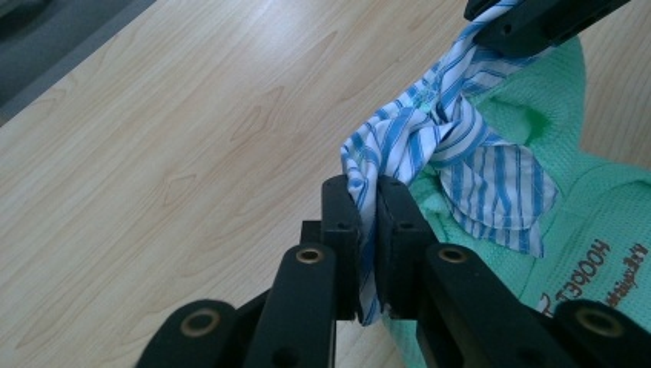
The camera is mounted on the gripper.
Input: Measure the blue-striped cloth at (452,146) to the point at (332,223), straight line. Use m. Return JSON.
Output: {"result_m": 0.053}
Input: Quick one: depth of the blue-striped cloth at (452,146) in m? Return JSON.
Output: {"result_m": 0.105}
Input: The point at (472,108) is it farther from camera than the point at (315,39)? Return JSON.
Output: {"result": false}
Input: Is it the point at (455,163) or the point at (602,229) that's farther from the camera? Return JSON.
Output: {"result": "point at (602,229)"}
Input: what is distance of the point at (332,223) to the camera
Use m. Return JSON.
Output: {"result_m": 0.075}
